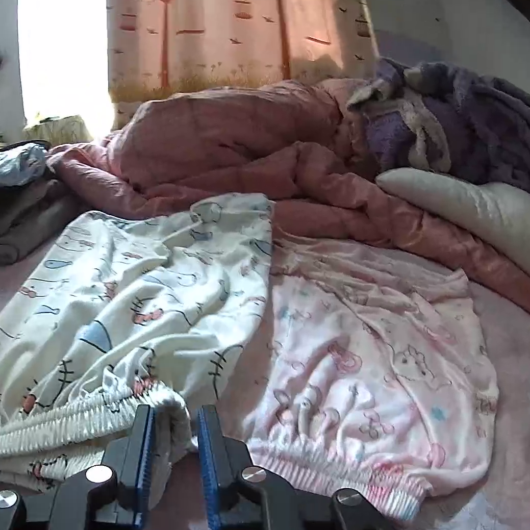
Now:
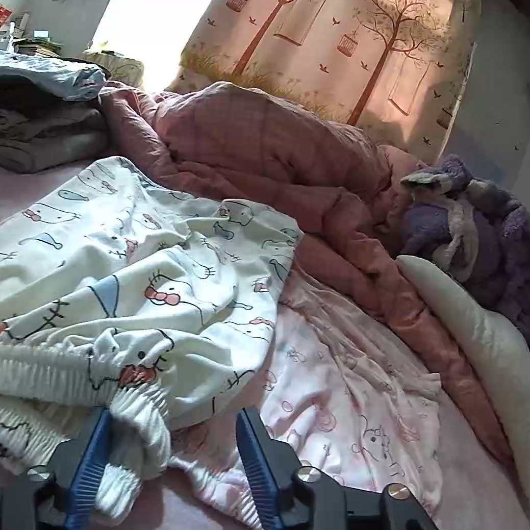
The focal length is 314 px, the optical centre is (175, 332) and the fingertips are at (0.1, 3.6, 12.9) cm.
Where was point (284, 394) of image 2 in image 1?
[293, 355]
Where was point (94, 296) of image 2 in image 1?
[87, 344]
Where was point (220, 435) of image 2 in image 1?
[231, 413]
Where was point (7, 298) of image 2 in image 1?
[22, 370]
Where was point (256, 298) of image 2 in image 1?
[246, 281]
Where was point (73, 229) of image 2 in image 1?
[64, 293]
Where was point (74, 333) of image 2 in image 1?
[85, 380]
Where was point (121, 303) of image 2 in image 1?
[114, 339]
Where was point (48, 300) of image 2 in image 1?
[55, 363]
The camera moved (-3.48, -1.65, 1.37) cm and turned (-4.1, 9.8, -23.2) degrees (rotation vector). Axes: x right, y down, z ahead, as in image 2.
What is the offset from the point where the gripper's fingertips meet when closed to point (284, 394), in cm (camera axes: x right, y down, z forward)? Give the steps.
Match in image 1: (293, 355)
Lens distortion: small
With the camera's turn undone = (293, 355) rotated by (4.1, -9.8, 23.2) degrees = (223, 364)
Disparity in x = 223 - 284 = -61 px
Pixels from centre = 223 - 175 = 48 px
Depth = (focal length × move right - pixels from centre × move ahead) / disparity = (314 × (-3.48) - 48 × 1.37) / (-61) = (-1092.72 - 65.76) / (-61) = -1158.48 / (-61) = 19.0 cm
Right of the camera ≈ 7.0 cm
Down from the camera ≈ 3.9 cm
From the fingertips = (right, down, depth) - fingertips = (7.0, 3.9, 19.0) - (0.1, 3.6, 12.9) = (6.9, 0.3, 6.1) cm
Would closing now pinch that exact spot? no
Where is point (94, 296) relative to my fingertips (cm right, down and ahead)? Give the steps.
Match in image 1: (87, 344)
Lens distortion: small
With the camera's turn undone = (87, 344) rotated by (4.1, -9.8, 23.2) degrees = (34, 273)
Disparity in x = 34 - 94 = -60 px
Pixels from centre = 34 - 175 = -141 px
Depth = (focal length × move right - pixels from centre × move ahead) / disparity = (314 × (-3.48) - (-141) × 1.37) / (-60) = (-1092.72 - (-193.17)) / (-60) = -899.55 / (-60) = 15.0 cm
Right of the camera ≈ -4.0 cm
Down from the camera ≈ -1.8 cm
From the fingertips = (right, down, depth) - fingertips = (-4.0, -1.8, 15.0) - (0.1, 3.6, 12.9) = (-4.1, -5.4, 2.1) cm
Would closing now pinch that exact spot? no
